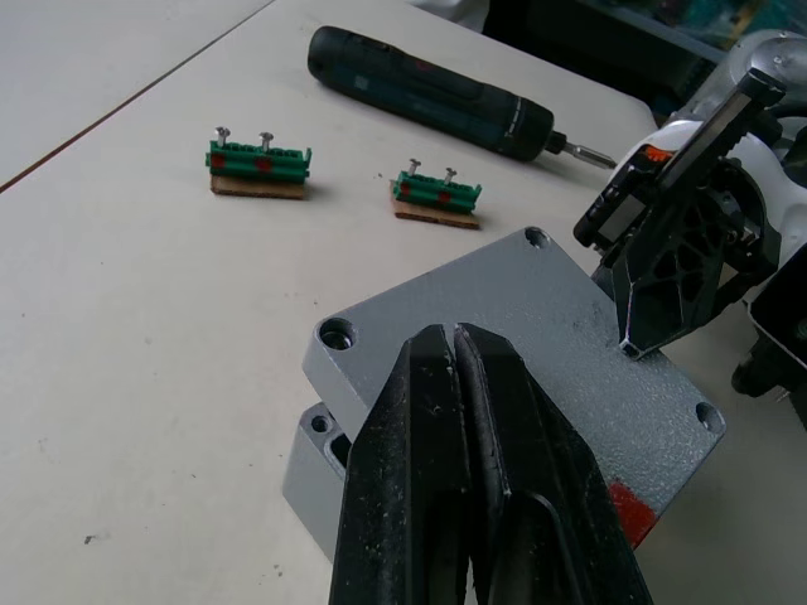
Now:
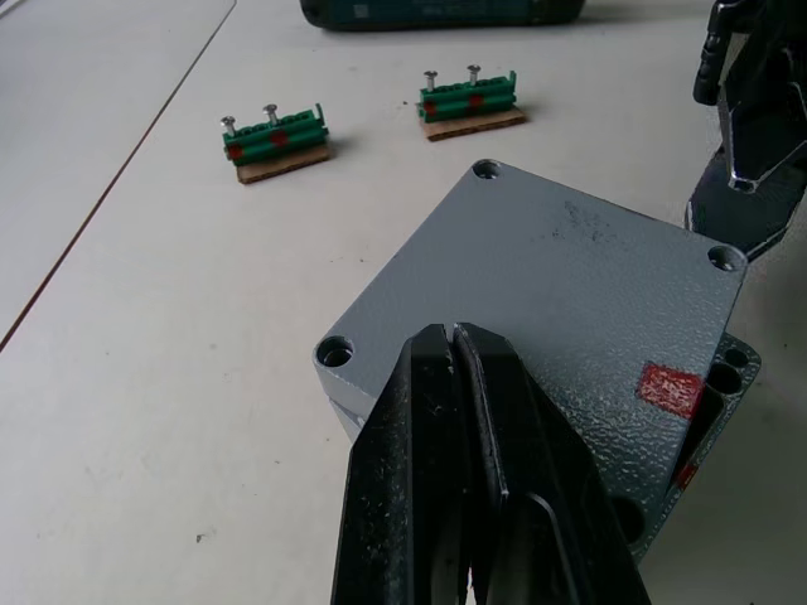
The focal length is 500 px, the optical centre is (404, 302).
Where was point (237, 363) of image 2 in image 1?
[171, 366]
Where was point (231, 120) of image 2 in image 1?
[226, 132]
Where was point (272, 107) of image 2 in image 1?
[269, 136]
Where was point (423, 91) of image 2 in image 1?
[403, 173]
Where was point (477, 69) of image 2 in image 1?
[453, 173]
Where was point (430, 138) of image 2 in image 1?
[397, 214]
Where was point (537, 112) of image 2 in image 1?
[488, 225]
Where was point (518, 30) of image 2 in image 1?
[484, 152]
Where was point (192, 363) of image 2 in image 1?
[121, 352]
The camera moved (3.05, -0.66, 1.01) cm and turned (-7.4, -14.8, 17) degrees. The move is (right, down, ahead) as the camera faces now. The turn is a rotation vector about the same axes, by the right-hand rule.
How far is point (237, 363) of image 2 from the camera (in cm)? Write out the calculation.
Match in image 1: (171, 366)
Lens distortion: small
With the camera's turn undone = (171, 366) rotated by (7.4, 14.8, -17) degrees = (331, 341)
Shift in x = 331 - 237 = 94 px
Pixels from centre = 331 - 404 = -73 px
Depth = (focal length * move right - pixels from centre * move ahead) / shift = (500 * 3.05 - (-73) * 1.01) / 94 = (1525 - (-73.73)) / 94 = 1598.73 / 94 = 17.0 cm
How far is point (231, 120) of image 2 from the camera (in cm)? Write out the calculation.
Match in image 1: (226, 132)
Lens distortion: small
With the camera's turn undone = (226, 132) rotated by (7.4, 14.8, -17) degrees = (306, 112)
Shift in x = 306 - 231 = 75 px
Pixels from centre = 306 - 404 = -98 px
Depth = (focal length * move right - pixels from centre * move ahead) / shift = (500 * 3.05 - (-98) * 1.01) / 75 = (1525 - (-98.98)) / 75 = 1623.98 / 75 = 21.7 cm
